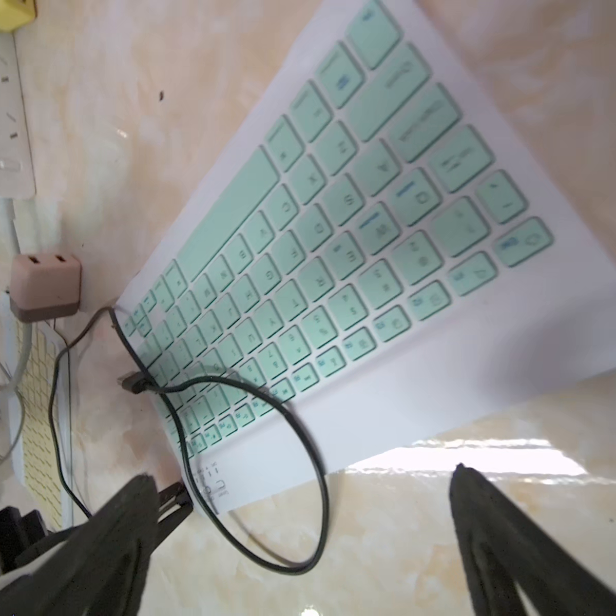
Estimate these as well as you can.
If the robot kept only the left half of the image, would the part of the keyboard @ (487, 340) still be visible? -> no
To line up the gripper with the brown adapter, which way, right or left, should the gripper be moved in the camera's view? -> left
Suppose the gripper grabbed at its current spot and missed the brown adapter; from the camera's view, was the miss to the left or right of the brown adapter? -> right
